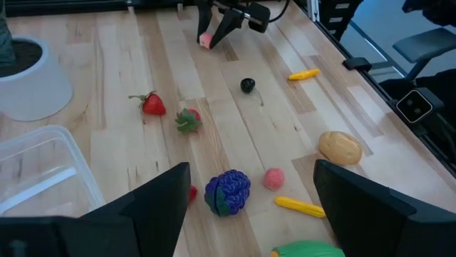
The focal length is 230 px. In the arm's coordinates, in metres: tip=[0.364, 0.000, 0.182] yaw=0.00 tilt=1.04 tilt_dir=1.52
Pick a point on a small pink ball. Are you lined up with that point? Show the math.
Small pink ball: pixel (274, 175)
Going straight down, the gripper lands at: (226, 254)
Error right in the picture ≈ 0.058 m
Error up in the picture ≈ 0.087 m
Picture right, in the arm's axes = (cos(yaw), sin(yaw)) = (cos(0.00), sin(0.00)) = (1.000, 0.000)
Picture up, in the arm's axes = (-sin(yaw), cos(yaw)) = (0.000, 1.000)
Move = error right · picture right + error up · picture up = 0.058 · (1.000, 0.000) + 0.087 · (0.000, 1.000) = (0.058, 0.087) m
Target = tip + move = (0.364, 0.000) + (0.058, 0.087) = (0.422, 0.087) m
Distance to move = √(0.058² + 0.087²) = 0.105 m
Lined up (within 0.02 m)? 0.105 ≥ 0.02, so no
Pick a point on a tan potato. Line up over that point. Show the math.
Tan potato: pixel (339, 146)
Going straight down, the gripper lands at: (226, 254)
Error right in the picture ≈ 0.151 m
Error up in the picture ≈ 0.128 m
Picture right, in the arm's axes = (cos(yaw), sin(yaw)) = (cos(0.00), sin(0.00)) = (1.000, 0.000)
Picture up, in the arm's axes = (-sin(yaw), cos(yaw)) = (0.000, 1.000)
Move = error right · picture right + error up · picture up = 0.151 · (1.000, 0.000) + 0.128 · (0.000, 1.000) = (0.151, 0.128) m
Target = tip + move = (0.364, 0.000) + (0.151, 0.128) = (0.515, 0.128) m
Distance to move = √(0.151² + 0.128²) = 0.198 m
Lined up to begin with (within 0.02 m)? 0.198 ≥ 0.02, so no
